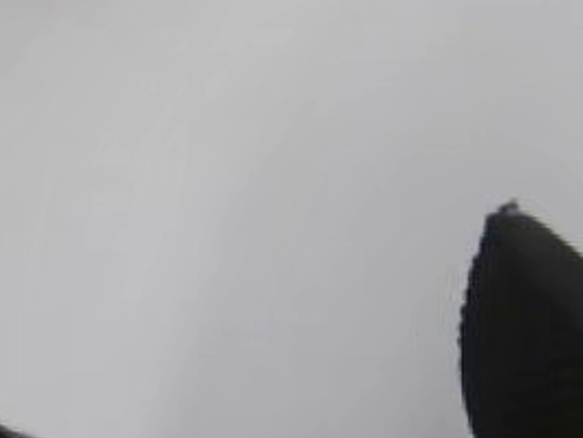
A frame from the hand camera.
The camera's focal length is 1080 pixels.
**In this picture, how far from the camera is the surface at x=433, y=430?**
approx. 32.1 centimeters

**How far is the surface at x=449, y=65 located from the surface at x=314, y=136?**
approx. 5.1 centimeters

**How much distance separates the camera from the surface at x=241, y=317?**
approx. 33.2 centimeters

